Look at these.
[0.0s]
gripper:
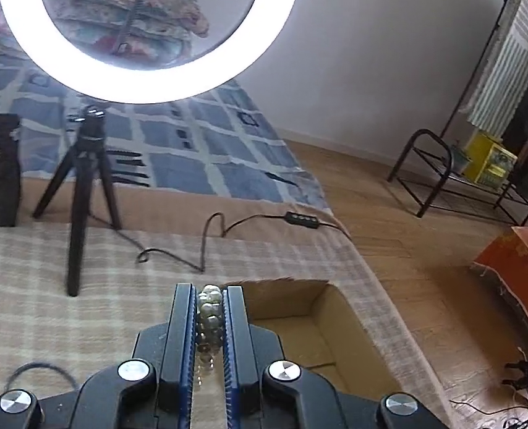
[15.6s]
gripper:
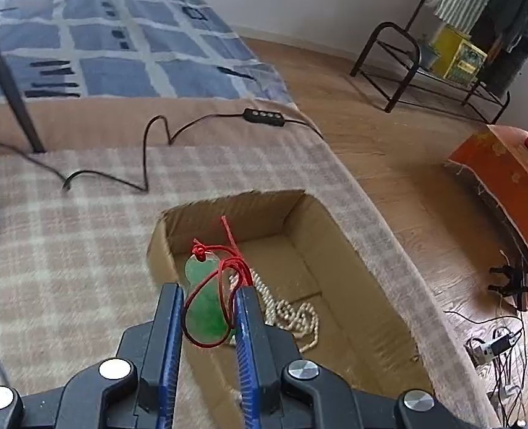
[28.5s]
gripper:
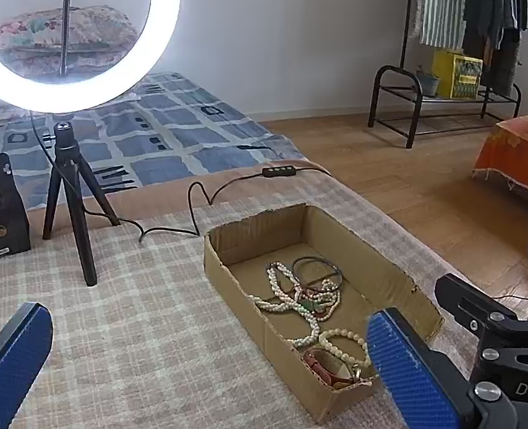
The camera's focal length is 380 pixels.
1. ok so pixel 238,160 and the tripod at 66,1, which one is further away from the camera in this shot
Pixel 238,160
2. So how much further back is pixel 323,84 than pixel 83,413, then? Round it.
1.81 m
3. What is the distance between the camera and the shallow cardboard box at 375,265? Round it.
0.45 m
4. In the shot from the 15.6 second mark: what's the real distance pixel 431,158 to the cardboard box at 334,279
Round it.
1.49 m
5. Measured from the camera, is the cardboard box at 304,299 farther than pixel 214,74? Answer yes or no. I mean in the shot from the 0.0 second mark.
Yes
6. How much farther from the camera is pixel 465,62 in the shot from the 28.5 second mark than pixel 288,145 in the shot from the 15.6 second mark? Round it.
1.41 m
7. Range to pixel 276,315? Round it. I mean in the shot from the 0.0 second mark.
0.47 m
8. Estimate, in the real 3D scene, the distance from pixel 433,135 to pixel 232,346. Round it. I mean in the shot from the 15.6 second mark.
1.89 m
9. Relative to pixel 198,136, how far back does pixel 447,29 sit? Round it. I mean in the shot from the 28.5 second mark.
0.89 m
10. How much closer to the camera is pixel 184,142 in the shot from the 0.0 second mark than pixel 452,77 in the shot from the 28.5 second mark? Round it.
1.15 m
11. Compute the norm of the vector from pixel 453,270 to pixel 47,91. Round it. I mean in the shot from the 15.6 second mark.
1.21 m
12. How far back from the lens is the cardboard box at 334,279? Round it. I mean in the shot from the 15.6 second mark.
0.37 m
